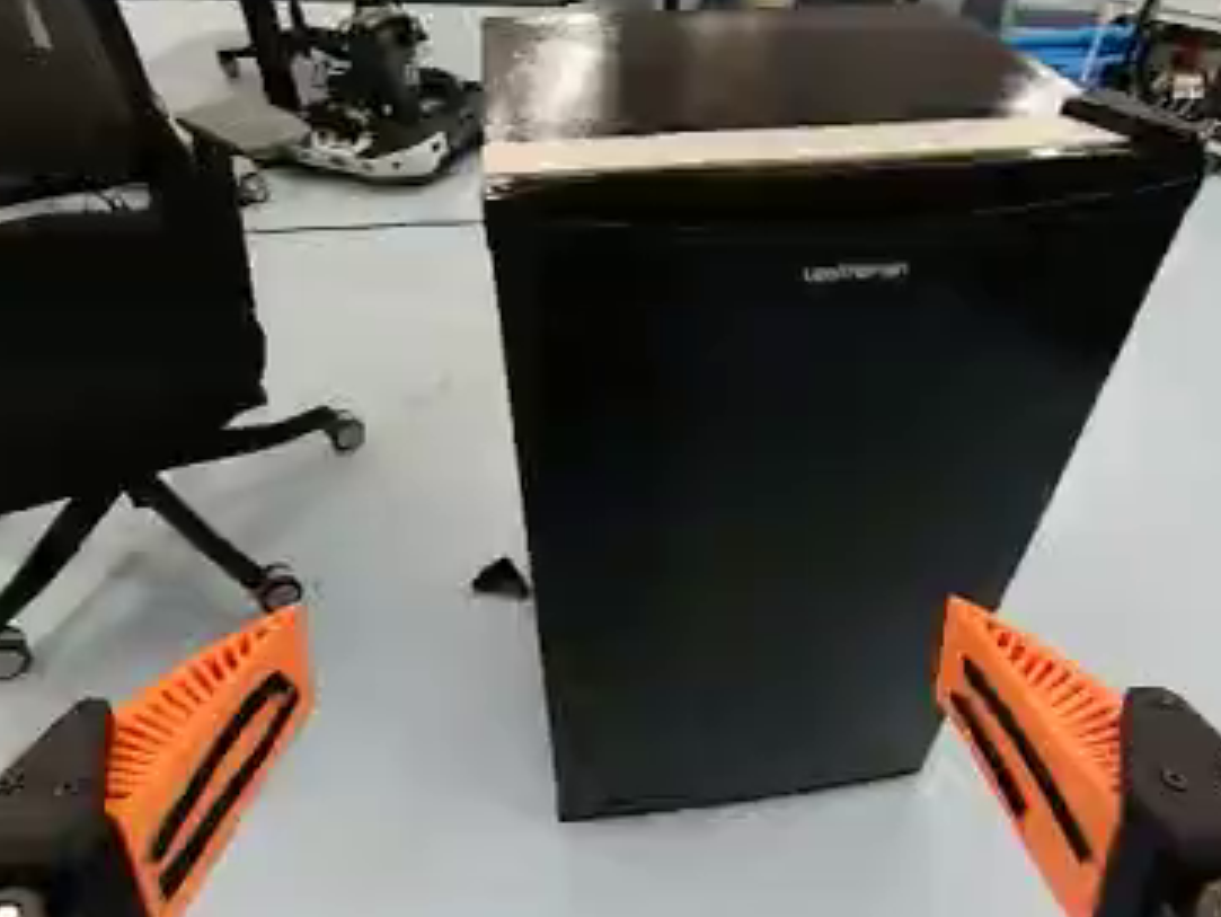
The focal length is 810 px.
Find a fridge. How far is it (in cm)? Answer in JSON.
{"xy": [833, 431], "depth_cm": 60.3}
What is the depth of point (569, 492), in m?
0.61
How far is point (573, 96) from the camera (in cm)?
58.1
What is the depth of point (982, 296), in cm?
54.2
